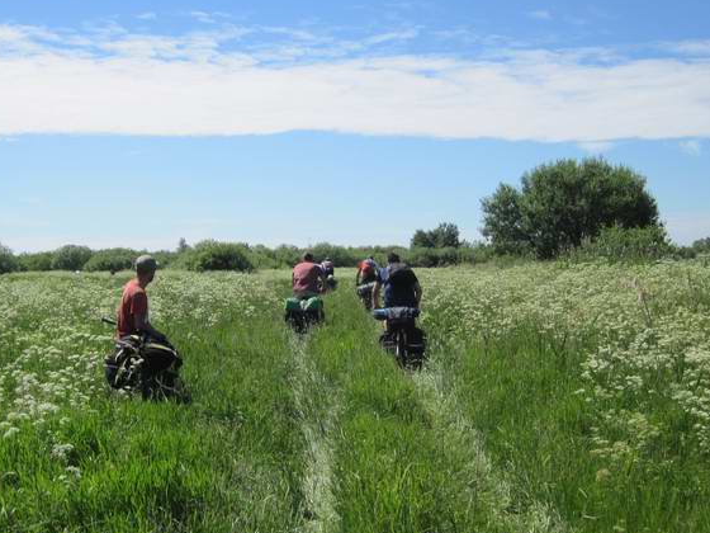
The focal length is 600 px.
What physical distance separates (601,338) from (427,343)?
11.7 ft

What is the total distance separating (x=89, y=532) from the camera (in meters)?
4.04

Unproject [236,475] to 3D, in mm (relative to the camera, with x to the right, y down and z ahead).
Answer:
(-1087, 1911, 5316)

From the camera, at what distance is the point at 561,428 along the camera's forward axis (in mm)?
6534

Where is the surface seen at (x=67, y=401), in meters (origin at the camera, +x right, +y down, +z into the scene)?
(-3.29, 1.55, 6.56)

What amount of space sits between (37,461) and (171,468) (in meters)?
1.21

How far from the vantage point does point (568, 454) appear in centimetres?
564

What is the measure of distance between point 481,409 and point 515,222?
63.8 m

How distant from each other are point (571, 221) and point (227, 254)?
1423 inches

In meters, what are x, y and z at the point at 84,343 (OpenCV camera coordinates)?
(-4.55, 1.29, 9.71)

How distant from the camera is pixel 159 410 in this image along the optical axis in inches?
265

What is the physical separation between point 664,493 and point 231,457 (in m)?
3.72

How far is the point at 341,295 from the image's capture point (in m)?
27.0

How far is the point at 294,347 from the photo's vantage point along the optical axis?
12.7 metres

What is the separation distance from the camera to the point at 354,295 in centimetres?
2710

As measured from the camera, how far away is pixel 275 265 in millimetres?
73380

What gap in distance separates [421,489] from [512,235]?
66.0 m

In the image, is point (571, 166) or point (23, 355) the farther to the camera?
point (571, 166)

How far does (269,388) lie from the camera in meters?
8.54

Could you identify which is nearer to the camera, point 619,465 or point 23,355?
point 619,465

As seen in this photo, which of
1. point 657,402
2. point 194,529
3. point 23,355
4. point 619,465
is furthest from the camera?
point 23,355

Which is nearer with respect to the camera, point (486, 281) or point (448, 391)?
point (448, 391)

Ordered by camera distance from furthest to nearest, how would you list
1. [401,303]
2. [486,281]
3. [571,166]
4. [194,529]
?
1. [571,166]
2. [486,281]
3. [401,303]
4. [194,529]
